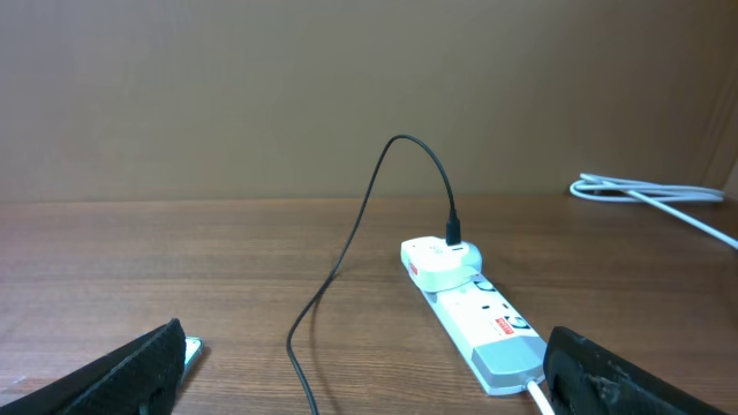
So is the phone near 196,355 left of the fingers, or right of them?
left
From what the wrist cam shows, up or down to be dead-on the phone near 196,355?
down
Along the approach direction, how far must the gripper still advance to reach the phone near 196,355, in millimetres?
173
